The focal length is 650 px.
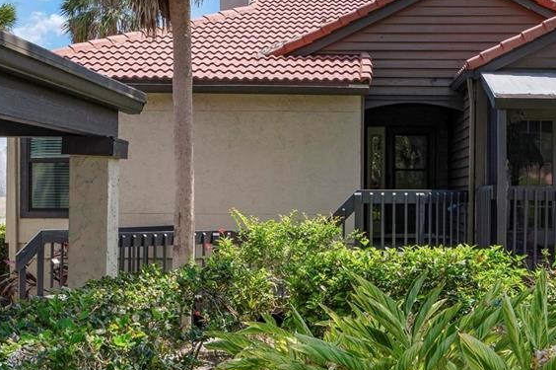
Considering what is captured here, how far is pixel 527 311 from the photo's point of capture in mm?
3450

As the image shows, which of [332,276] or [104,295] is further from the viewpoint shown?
[332,276]

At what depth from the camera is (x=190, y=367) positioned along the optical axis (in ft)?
15.5

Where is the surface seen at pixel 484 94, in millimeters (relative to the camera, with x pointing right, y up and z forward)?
(3614, 1588, 11081)

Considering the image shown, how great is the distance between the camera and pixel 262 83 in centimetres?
1158

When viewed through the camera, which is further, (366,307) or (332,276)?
(332,276)

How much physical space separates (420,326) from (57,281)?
9078mm

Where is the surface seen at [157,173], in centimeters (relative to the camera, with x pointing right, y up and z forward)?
(-220, 22, 1222)

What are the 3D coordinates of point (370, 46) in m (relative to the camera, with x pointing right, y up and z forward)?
(1.81, 2.70, 12.57)

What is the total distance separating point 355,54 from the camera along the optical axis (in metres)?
12.5

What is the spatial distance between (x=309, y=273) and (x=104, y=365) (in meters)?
2.89

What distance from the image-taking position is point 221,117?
39.9 ft

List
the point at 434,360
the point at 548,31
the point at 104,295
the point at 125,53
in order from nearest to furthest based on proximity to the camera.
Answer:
the point at 434,360
the point at 104,295
the point at 548,31
the point at 125,53

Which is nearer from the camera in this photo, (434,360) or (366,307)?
(434,360)

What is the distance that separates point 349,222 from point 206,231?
8.14ft

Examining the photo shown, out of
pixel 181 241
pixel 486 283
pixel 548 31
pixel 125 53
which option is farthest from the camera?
pixel 125 53

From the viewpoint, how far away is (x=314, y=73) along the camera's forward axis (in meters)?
11.7

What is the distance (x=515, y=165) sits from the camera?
1211 centimetres

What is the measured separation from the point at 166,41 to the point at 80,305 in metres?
9.65

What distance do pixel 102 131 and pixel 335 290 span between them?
252 centimetres

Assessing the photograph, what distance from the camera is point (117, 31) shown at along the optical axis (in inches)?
1061

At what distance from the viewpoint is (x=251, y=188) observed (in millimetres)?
12182

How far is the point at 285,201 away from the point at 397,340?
28.7 feet
